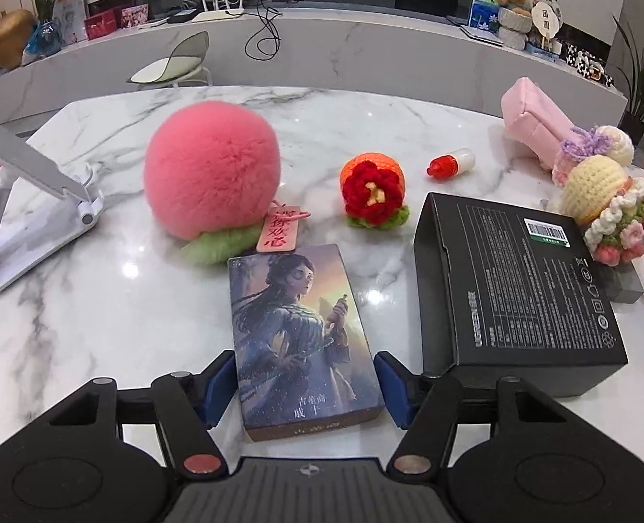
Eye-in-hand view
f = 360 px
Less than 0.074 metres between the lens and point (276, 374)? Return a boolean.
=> False
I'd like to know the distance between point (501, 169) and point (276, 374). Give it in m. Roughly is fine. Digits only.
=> 0.28
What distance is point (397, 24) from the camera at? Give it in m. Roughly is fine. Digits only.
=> 1.09
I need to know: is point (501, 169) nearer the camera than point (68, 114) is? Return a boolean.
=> True
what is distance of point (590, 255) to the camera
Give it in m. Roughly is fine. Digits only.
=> 0.17
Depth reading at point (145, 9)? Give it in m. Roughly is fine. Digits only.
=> 1.21
